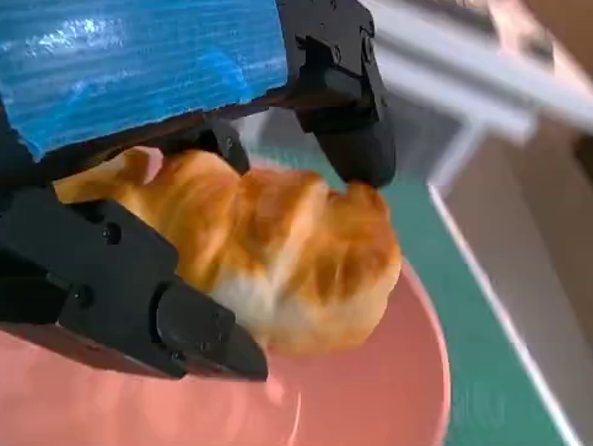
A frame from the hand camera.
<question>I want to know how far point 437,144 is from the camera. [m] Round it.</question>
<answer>1.40 m.</answer>
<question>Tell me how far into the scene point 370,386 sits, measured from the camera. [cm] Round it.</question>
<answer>22 cm.</answer>
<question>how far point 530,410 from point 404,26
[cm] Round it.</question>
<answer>76 cm.</answer>
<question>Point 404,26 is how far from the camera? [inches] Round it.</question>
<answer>36 in.</answer>
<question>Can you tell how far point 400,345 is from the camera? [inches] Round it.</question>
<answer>9 in.</answer>
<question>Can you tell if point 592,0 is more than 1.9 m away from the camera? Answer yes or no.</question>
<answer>Yes.</answer>
